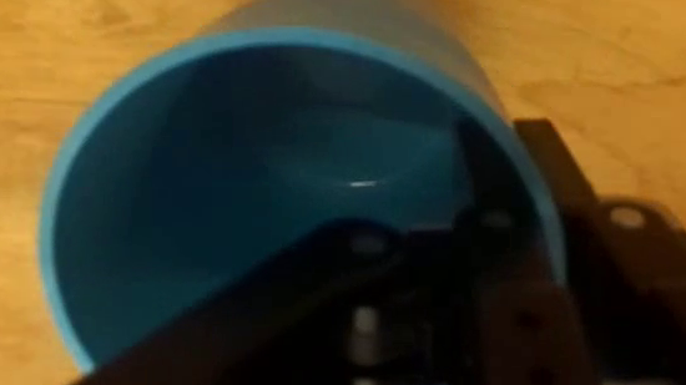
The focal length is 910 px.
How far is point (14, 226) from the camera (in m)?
0.247
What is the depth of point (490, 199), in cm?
13.5
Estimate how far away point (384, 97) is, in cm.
22.3
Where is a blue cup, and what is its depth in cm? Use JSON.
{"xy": [277, 131], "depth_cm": 22.3}
